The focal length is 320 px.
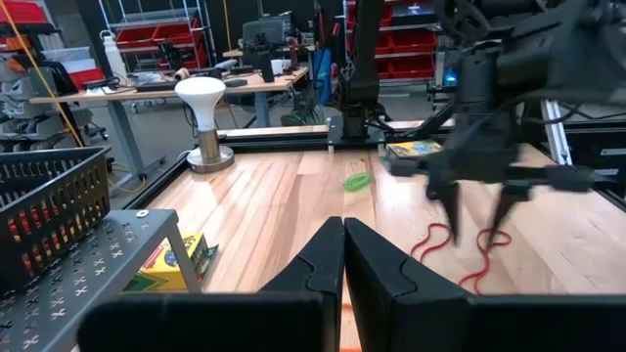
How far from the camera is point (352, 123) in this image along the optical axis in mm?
682

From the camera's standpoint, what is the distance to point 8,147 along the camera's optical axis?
239.6 cm

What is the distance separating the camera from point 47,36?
90.44 inches

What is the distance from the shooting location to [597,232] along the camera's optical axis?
0.391m

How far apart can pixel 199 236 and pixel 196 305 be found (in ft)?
1.319

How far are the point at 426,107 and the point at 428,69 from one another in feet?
2.417

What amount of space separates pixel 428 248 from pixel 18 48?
2.821 m

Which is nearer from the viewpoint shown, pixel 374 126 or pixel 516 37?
pixel 516 37

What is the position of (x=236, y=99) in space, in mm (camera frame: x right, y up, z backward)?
(-656, 659, -2618)

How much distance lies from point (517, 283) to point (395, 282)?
1.131 feet

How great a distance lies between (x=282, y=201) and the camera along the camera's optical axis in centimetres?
52.3

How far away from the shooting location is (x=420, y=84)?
392.5 centimetres

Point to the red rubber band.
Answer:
(486,259)

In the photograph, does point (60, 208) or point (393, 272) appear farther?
point (60, 208)

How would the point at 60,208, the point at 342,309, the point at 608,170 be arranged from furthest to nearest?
the point at 608,170, the point at 342,309, the point at 60,208

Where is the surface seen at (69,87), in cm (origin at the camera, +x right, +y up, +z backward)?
(-166.0, 61.7, -211.7)

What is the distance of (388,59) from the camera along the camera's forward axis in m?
3.942

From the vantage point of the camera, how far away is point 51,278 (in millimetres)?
193
